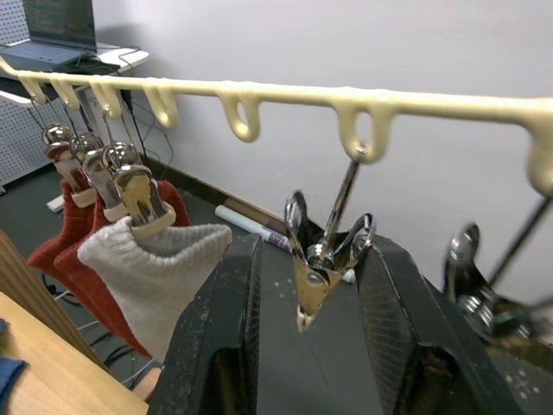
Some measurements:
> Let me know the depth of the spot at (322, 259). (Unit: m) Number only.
0.099
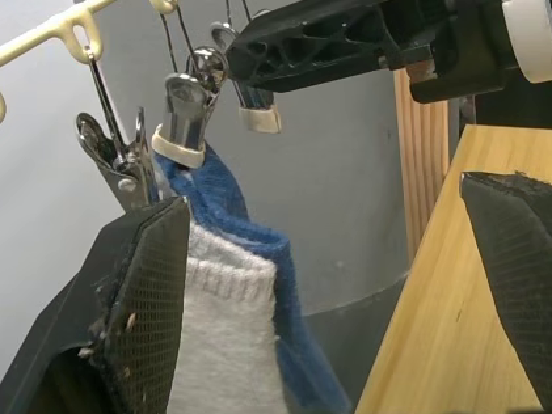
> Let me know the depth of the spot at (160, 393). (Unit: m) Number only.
0.083
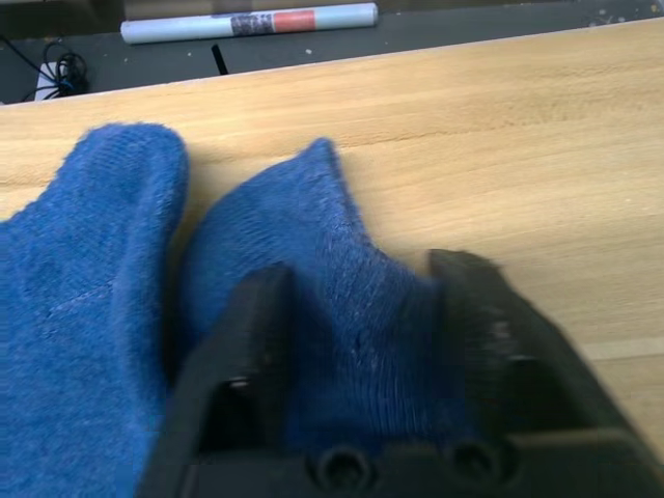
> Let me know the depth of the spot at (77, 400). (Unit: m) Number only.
0.097
